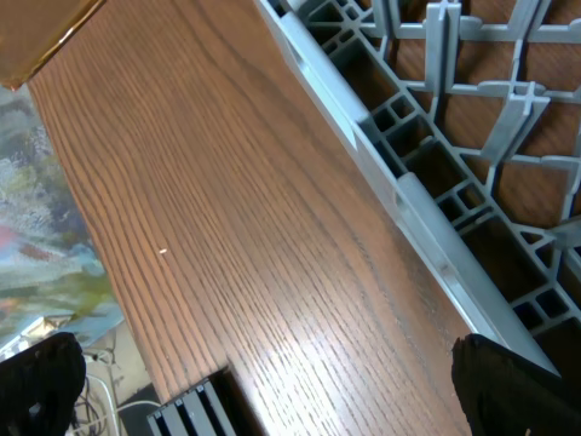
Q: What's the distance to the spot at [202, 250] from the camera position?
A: The spot at [202, 250] sits about 11.6 inches away.
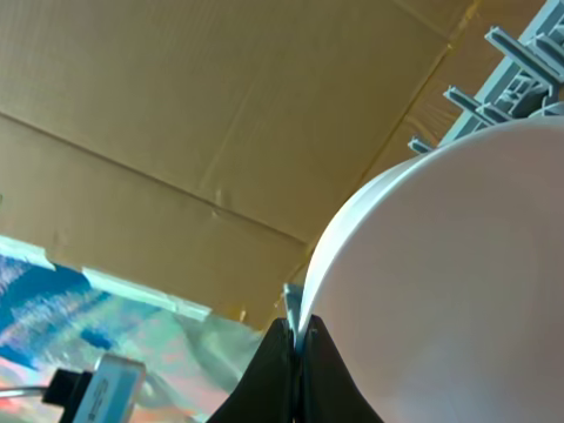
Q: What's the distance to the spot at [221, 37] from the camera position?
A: The spot at [221, 37] sits about 19.9 inches away.
